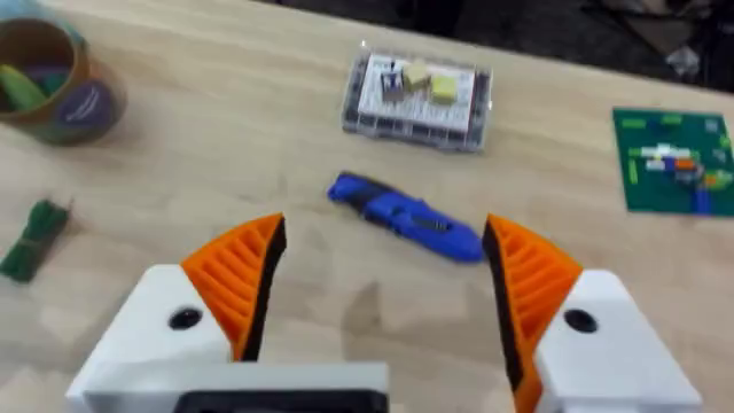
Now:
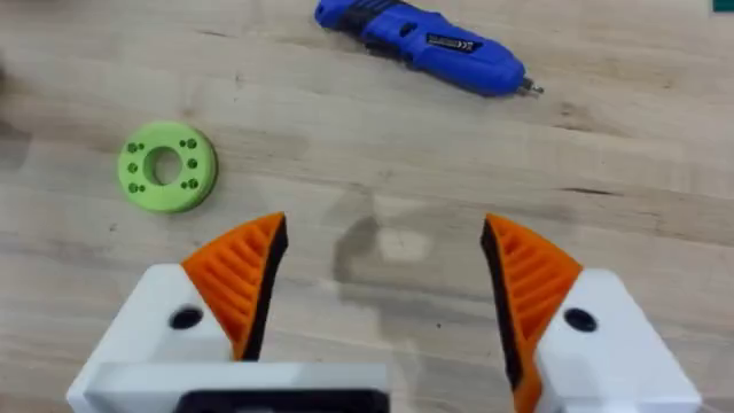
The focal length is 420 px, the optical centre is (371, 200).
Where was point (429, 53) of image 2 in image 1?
[413, 230]
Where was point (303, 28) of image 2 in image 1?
[317, 200]
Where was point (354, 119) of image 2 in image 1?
[351, 274]
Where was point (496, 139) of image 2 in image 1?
[465, 298]
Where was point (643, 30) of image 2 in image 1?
[578, 221]
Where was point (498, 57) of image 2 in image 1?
[466, 238]
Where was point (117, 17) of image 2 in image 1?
[172, 180]
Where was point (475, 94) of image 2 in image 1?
[449, 261]
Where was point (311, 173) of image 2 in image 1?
[311, 317]
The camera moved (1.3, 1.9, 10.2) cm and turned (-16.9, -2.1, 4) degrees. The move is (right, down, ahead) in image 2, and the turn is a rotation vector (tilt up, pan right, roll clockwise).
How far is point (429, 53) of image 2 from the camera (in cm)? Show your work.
Match in image 1: (413, 230)
Lens distortion: small
Without the rotation = (413, 230) rotated by (16.9, 2.1, -4) degrees = (428, 101)
Parallax in y = 101 - 53 = 48 px
Pixels from centre = 101 - 200 = -99 px
Depth = (focal length * move down - pixels from centre * move ahead) / parallax = (420 * 1.9 - (-99) * 10.2) / 48 = (798 - (-1009.8)) / 48 = 1807.8 / 48 = 37.7 cm
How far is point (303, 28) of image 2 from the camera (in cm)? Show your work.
Match in image 1: (317, 200)
Lens distortion: small
Without the rotation = (317, 200) rotated by (16.9, 2.1, -4) degrees = (326, 76)
Parallax in y = 76 - 28 = 48 px
Pixels from centre = 76 - 200 = -124 px
Depth = (focal length * move down - pixels from centre * move ahead) / parallax = (420 * 1.9 - (-124) * 10.2) / 48 = (798 - (-1264.8)) / 48 = 2062.8 / 48 = 43.0 cm
